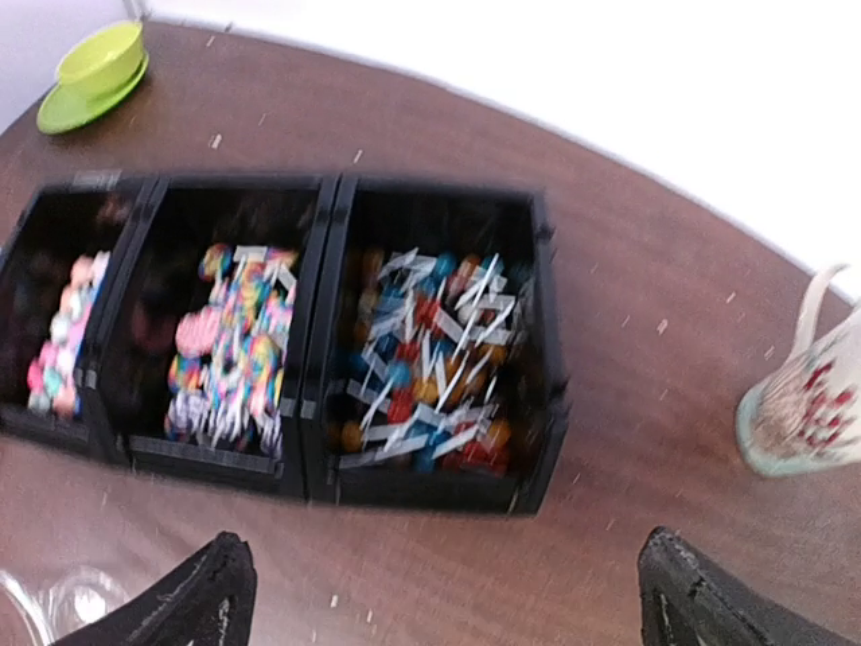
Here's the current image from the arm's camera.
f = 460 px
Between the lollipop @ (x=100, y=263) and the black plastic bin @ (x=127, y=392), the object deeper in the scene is the lollipop.
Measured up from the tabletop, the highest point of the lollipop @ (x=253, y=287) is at 0.017 m.
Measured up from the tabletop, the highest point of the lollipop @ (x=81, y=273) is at 0.015 m.
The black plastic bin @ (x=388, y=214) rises 0.081 m from the tabletop.
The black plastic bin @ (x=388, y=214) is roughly 0.118 m across.
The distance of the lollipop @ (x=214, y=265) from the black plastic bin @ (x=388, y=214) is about 0.132 m.
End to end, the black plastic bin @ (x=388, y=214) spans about 0.176 m.
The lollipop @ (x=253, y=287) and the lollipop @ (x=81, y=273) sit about 0.156 m from each other.
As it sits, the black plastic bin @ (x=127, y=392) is 0.079 m tall.
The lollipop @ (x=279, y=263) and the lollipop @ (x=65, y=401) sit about 0.183 m from each other.
